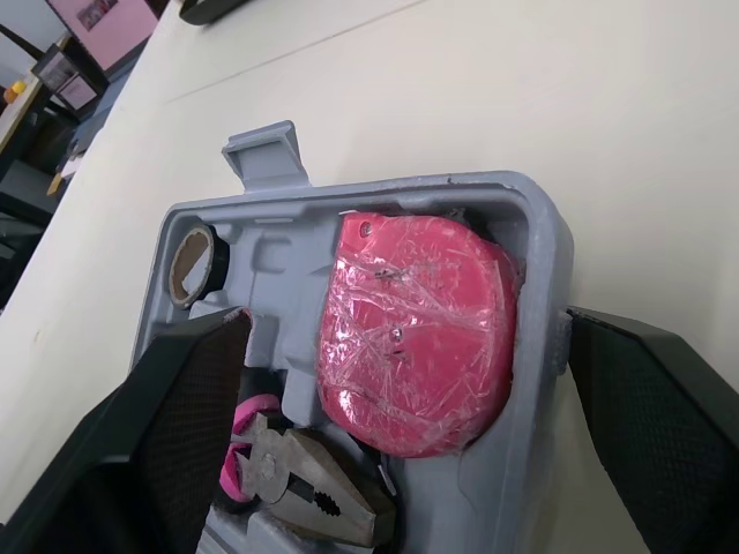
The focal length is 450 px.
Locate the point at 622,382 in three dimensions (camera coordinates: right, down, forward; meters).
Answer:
(0.043, 0.018, 0.077)

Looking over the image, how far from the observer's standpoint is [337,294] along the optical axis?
0.12 m

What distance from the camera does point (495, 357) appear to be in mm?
93

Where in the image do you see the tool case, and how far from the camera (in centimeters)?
(540,242), 9.2 centimeters

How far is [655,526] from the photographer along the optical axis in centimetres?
6.9

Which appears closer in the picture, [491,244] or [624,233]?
[491,244]

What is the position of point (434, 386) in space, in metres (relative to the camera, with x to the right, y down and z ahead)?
(0.014, 0.024, 0.101)

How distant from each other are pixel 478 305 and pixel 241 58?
0.38 metres

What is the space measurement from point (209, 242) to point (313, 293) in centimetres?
7.0

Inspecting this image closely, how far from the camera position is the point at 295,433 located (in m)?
0.14

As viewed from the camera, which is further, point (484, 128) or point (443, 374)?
point (484, 128)

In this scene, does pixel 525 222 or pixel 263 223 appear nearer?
pixel 525 222

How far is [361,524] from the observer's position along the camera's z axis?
4.46 inches

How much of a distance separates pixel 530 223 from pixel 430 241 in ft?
0.08

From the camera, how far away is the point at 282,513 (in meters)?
0.13

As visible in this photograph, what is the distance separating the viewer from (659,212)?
122 mm

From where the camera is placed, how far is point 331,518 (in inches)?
4.73

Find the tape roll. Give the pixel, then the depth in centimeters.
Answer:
[194, 260], 19.4 centimeters

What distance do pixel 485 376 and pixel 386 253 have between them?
4.0 centimetres

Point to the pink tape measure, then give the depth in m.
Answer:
(423, 322), 0.105 m
